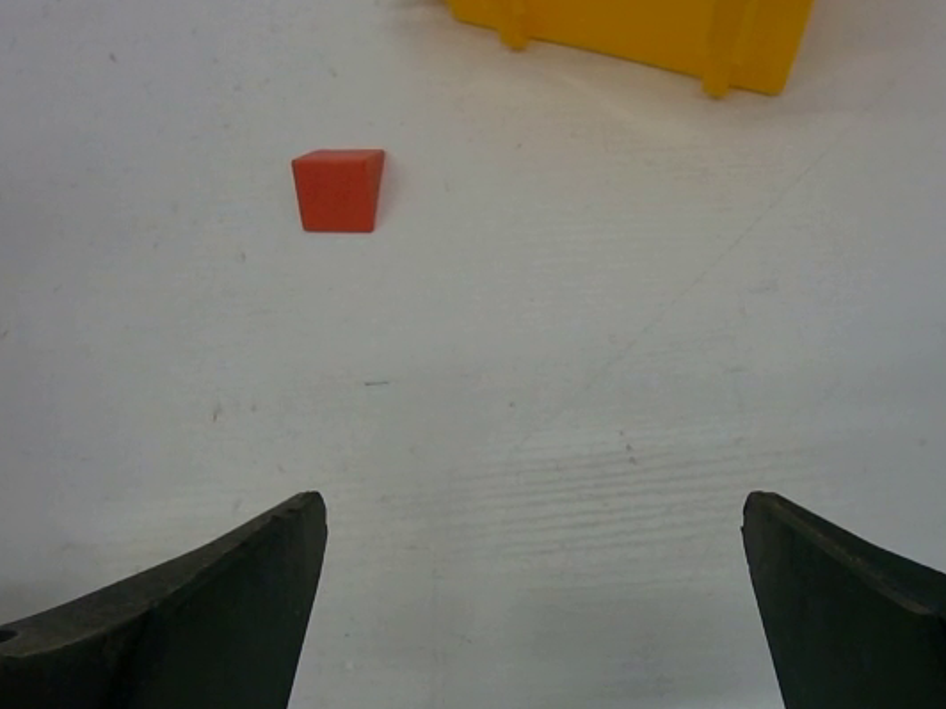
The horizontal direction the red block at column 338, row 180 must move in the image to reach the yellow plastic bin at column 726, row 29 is right.
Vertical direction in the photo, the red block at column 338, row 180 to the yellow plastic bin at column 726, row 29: up.
